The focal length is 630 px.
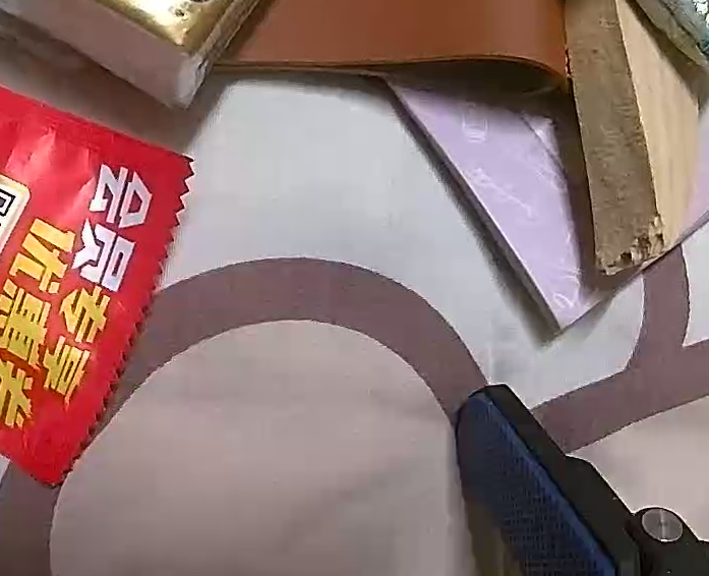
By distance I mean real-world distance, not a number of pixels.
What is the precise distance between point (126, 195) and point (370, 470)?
2.56 inches

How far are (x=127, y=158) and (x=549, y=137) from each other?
8.5cm

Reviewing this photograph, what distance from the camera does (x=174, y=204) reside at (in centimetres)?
10.9

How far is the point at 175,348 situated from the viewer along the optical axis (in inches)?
4.16

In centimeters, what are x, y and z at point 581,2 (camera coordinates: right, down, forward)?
(4.9, -5.5, 11.3)

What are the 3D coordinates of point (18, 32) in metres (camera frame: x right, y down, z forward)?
(-0.070, -0.054, 0.111)

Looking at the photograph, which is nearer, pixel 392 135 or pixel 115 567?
pixel 115 567

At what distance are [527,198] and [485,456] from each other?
0.161 ft

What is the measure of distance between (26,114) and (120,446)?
0.211ft

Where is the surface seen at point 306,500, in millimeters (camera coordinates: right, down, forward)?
(-7, 36, 102)

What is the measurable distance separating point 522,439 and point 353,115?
0.070m

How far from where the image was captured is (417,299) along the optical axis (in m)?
0.116

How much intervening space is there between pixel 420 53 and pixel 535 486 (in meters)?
0.079

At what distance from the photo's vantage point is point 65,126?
0.105m

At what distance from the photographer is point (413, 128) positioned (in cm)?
12.5

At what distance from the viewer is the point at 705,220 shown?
127mm

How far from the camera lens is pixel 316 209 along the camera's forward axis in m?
0.117

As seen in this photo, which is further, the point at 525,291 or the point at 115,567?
the point at 525,291

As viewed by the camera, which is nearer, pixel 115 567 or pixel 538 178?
pixel 115 567

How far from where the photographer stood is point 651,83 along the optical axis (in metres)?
0.109

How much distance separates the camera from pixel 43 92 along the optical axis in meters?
0.115
